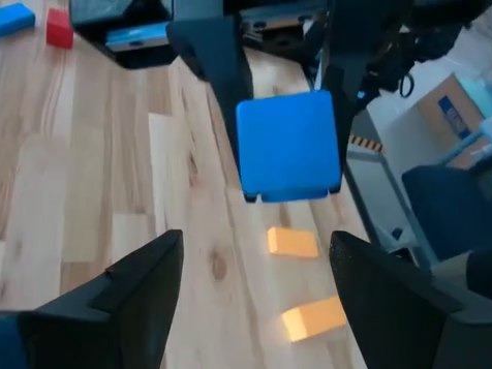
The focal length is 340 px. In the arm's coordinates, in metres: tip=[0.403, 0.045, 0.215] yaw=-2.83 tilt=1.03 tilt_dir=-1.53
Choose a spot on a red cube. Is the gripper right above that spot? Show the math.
Red cube: pixel (58, 29)
Where the gripper would land: (132, 357)
Offset right in the image ≈ -0.155 m
Offset up in the image ≈ 0.341 m
Image right, in the arm's axes = (cos(yaw), sin(yaw)) = (cos(-2.83), sin(-2.83)) = (-0.952, -0.307)
Image up, in the arm's axes = (-sin(yaw), cos(yaw)) = (0.307, -0.952)
Move = offset right * image right + offset up * image up = -0.155 * (-0.952, -0.307) + 0.341 * (0.307, -0.952) = (0.252, -0.277) m
Goal = tip + move = (0.403, 0.045) + (0.252, -0.277) = (0.655, -0.232) m
Length of the move = sqrt(0.252^2 + (-0.277)^2) = 0.374 m
Lined up (within 0.02 m)? 0.374 >= 0.02, so no
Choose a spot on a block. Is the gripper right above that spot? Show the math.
Block: pixel (287, 145)
Where the gripper would land: (132, 357)
Offset right in the image ≈ -0.003 m
Offset up in the image ≈ 0.024 m
Image right, in the arm's axes = (cos(yaw), sin(yaw)) = (cos(-2.83), sin(-2.83)) = (-0.952, -0.307)
Image up, in the arm's axes = (-sin(yaw), cos(yaw)) = (0.307, -0.952)
Move = offset right * image right + offset up * image up = -0.003 * (-0.952, -0.307) + 0.024 * (0.307, -0.952) = (0.010, -0.022) m
Goal = tip + move = (0.403, 0.045) + (0.010, -0.022) = (0.413, 0.023) m
Length of the move = sqrt(0.010^2 + (-0.022)^2) = 0.024 m
Lined up (within 0.02 m)? 0.024 >= 0.02, so no
